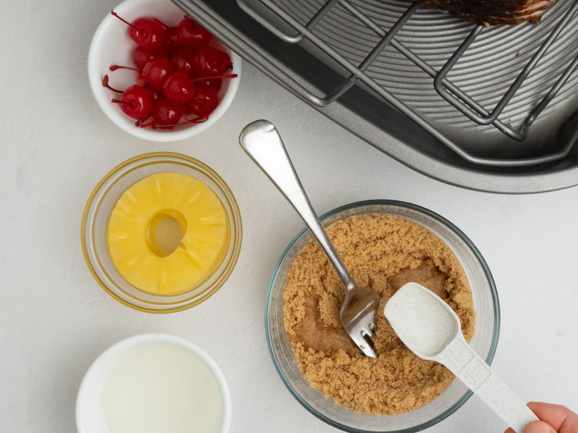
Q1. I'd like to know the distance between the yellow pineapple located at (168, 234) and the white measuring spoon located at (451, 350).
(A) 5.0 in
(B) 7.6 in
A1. B

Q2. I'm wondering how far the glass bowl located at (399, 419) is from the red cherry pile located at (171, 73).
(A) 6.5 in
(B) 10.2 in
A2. B

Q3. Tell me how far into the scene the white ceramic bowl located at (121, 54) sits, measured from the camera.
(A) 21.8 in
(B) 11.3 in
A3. A

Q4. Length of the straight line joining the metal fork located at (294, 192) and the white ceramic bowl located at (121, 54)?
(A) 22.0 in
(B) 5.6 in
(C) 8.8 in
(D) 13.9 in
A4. B

